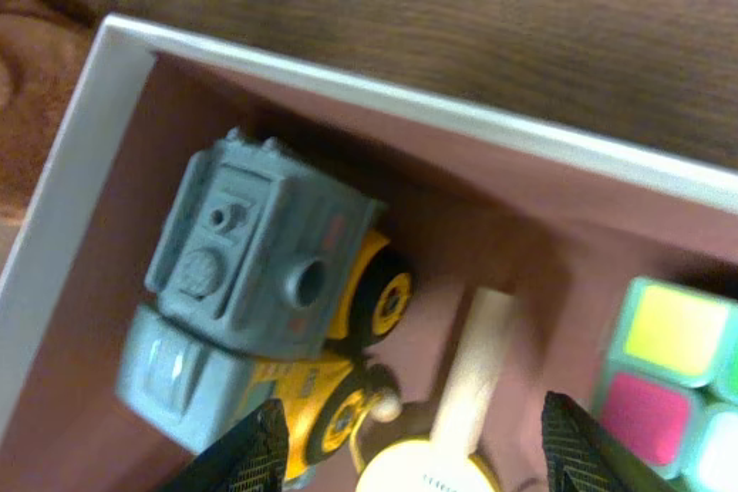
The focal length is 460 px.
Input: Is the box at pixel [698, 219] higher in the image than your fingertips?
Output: Yes.
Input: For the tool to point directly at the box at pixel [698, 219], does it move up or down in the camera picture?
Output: Up.
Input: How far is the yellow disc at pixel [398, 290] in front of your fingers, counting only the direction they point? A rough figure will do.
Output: 7 centimeters.
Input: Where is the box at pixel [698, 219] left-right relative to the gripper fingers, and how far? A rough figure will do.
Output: Right by 5 centimeters.
